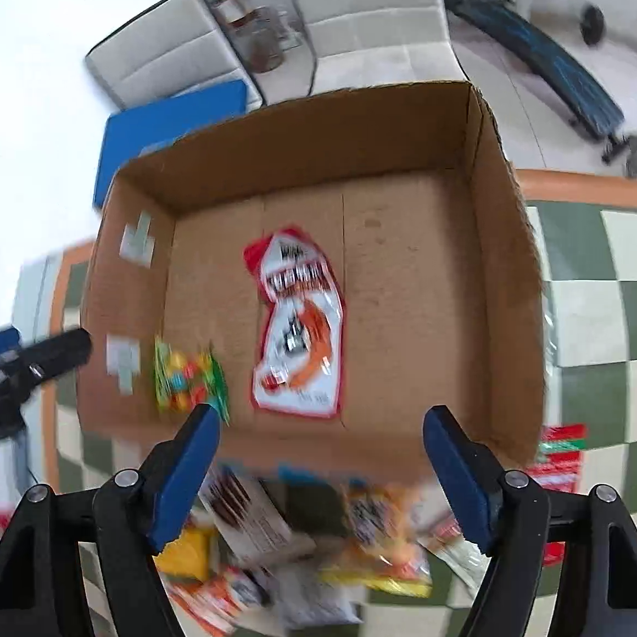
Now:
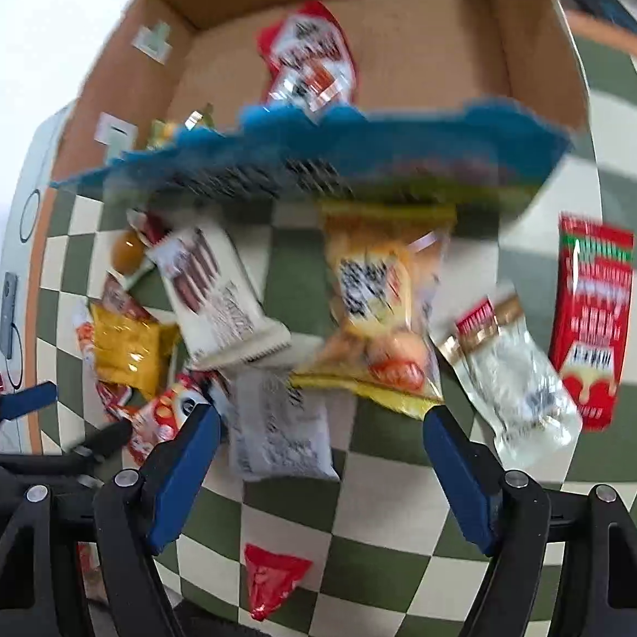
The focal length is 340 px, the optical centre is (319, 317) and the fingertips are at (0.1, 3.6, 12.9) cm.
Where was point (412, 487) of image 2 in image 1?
[415, 622]
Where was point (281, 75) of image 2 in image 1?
[274, 308]
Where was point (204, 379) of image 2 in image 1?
[250, 572]
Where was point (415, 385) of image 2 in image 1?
[410, 576]
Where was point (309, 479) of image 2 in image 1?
[339, 625]
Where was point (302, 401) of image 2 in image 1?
[330, 585]
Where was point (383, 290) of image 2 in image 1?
[383, 523]
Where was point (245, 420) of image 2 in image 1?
[287, 596]
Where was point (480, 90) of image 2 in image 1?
[458, 312]
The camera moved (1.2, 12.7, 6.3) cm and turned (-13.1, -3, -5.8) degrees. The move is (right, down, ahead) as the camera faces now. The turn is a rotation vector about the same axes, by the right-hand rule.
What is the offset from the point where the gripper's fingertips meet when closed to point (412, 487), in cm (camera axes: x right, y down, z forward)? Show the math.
In image 1: (415, 622)
Lens distortion: too large to triangulate
Depth by eye ≈ 21.5 cm
Right of the camera ≈ 6.7 cm
Down from the camera ≈ 12.3 cm
Offset = (right, down, depth) − fingertips = (6.7, 12.3, 21.5) − (0.1, 3.6, 12.9) = (6.6, 8.7, 8.6) cm
Between the fingers? no
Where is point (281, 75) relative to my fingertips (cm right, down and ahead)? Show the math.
In image 1: (274, 308)
Lens distortion: too large to triangulate
Depth by eye ≈ 23.6 cm
Right of the camera ≈ -3.2 cm
Down from the camera ≈ -20.7 cm
Offset = (right, down, depth) − fingertips = (-3.2, -20.7, 23.6) − (0.1, 3.6, 12.9) = (-3.3, -24.3, 10.7) cm
Between the fingers? no
